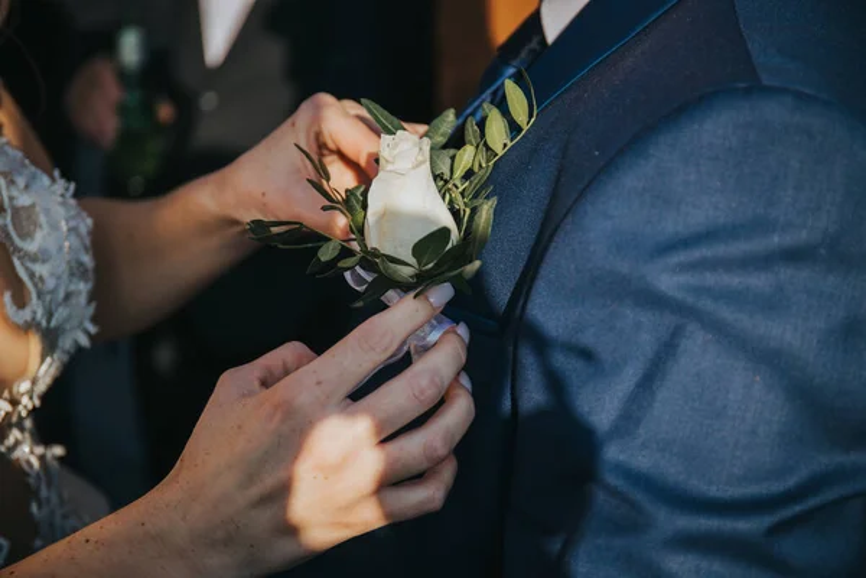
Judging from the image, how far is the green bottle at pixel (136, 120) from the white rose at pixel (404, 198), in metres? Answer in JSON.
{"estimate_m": 0.912}
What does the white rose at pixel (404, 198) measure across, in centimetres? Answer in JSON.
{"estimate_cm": 3.5}
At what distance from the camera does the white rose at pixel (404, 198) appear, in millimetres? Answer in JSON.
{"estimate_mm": 612}
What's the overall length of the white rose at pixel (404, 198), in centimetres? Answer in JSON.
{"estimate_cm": 6.5}
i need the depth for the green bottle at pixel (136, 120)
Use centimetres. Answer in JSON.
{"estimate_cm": 145.6}
